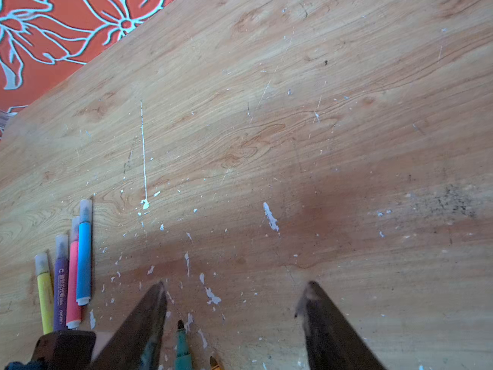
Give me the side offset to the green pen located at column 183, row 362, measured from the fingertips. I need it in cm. About 4.4 centimeters left.
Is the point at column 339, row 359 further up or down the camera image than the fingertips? In the camera image, the point at column 339, row 359 appears further down.
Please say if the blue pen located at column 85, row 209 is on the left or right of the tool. Left, no doubt.
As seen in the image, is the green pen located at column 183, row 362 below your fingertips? Yes.
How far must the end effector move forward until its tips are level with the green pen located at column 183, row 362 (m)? 0.063 meters in the pointing direction.
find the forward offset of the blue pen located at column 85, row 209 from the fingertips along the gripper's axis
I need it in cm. About 24.1 centimeters along the axis.
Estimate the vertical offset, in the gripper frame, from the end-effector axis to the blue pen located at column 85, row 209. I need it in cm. It's 15.7 centimeters down.
